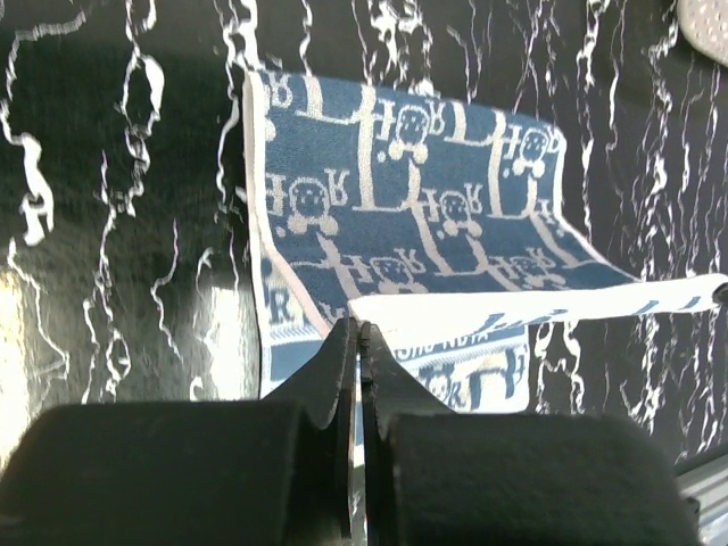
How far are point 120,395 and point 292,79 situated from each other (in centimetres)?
20.3

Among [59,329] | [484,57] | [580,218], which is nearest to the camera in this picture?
[59,329]

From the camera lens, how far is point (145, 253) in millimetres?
245

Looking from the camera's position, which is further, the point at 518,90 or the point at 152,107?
the point at 518,90

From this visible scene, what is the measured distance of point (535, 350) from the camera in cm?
40.4

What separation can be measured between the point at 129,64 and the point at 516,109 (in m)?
0.288

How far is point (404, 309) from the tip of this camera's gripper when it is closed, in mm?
18

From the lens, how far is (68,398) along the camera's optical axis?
0.765 feet

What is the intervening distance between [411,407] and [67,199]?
0.746 feet

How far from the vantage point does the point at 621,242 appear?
1.489 ft

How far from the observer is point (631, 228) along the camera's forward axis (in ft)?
1.510

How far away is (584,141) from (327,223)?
11.29 inches

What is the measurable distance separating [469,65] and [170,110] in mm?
224

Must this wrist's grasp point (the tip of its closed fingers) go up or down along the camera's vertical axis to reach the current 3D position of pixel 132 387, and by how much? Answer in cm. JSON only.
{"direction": "down", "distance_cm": 4.3}

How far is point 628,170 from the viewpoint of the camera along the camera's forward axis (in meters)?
0.450

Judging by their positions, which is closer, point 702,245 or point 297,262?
point 297,262

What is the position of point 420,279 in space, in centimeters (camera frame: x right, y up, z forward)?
(3.2, -0.1, 25.8)

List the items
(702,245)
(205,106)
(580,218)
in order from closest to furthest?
(205,106)
(580,218)
(702,245)

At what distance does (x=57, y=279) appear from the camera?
0.226 m

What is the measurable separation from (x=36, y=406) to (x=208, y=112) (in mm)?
183

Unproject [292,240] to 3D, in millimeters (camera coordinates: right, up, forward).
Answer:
(-41, 21, 250)

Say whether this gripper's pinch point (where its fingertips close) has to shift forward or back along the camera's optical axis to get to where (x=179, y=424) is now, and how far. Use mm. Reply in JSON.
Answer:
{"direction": "back", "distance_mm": 117}

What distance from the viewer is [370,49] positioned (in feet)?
0.986

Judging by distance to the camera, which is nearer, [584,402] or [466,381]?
[466,381]

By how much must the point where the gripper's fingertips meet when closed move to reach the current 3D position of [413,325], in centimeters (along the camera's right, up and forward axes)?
(1.9, 0.1, 1.4)

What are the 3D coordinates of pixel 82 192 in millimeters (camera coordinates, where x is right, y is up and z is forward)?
(-148, 44, 229)

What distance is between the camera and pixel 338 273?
0.771ft
